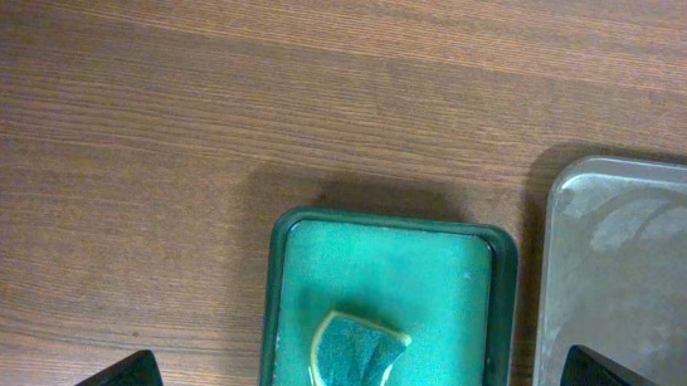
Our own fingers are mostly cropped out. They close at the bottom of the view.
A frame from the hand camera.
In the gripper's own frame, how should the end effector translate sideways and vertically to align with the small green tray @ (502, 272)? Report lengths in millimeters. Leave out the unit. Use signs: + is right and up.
[114, -109]
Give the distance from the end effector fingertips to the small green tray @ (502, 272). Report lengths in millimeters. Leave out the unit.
267
